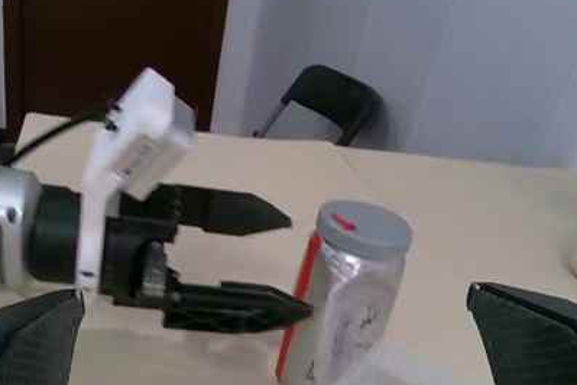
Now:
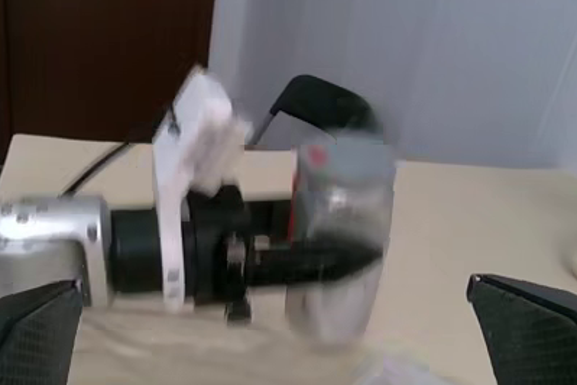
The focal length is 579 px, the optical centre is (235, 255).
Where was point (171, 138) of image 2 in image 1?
moved
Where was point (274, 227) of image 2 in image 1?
moved
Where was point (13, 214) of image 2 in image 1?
moved
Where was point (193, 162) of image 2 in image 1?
moved
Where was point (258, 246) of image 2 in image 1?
moved
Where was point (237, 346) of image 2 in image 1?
hidden
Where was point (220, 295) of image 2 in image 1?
moved
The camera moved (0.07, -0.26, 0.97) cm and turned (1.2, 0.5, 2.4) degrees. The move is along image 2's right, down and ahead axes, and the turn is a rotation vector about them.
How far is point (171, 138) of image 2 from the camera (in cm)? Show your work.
Match in image 1: it moved, so can't triangulate
Depth by eye ≈ 25.6 cm
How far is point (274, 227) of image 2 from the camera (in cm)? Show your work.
Match in image 1: it moved, so can't triangulate
Depth by eye ≈ 28.5 cm
